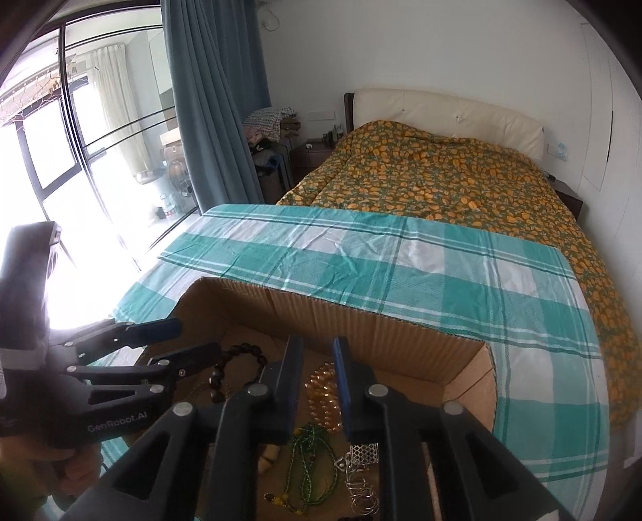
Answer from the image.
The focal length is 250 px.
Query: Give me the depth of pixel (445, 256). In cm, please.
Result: 36.5 cm.
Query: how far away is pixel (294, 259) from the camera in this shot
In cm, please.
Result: 40.5 cm.
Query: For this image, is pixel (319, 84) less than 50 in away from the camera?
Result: No.
